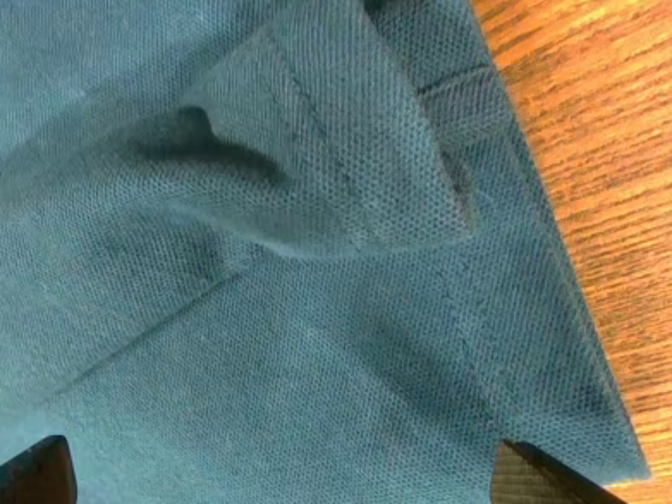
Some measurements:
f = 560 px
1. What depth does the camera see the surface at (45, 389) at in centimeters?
15.9 cm
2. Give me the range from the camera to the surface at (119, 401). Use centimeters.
15.6 cm
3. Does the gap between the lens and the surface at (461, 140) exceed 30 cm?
no
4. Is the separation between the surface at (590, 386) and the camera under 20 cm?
yes
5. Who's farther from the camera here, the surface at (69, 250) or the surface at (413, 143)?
the surface at (69, 250)
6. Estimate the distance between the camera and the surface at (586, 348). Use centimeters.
12.3 cm
